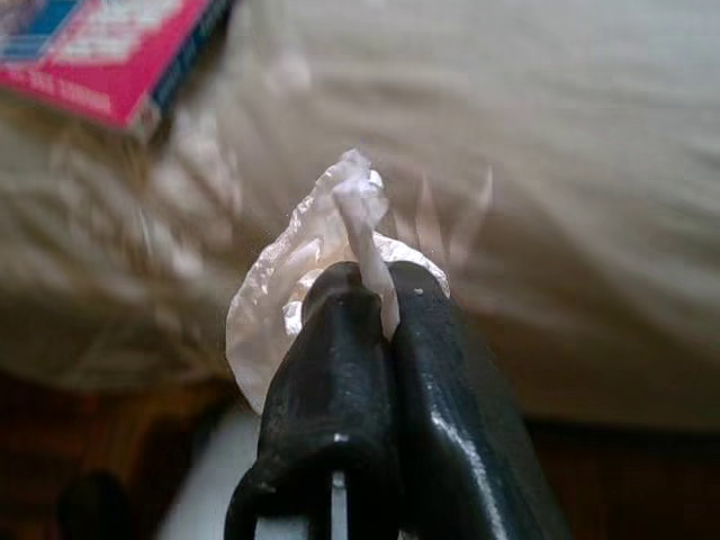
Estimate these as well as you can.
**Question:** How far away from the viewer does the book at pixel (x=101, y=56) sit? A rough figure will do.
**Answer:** roughly 201 millimeters

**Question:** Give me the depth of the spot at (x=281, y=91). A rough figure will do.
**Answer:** roughly 211 millimeters

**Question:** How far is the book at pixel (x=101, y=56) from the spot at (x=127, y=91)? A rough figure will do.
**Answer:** roughly 23 millimeters

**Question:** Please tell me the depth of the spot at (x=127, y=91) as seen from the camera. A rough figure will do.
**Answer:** roughly 196 millimeters

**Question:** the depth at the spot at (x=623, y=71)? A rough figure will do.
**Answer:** roughly 219 millimeters

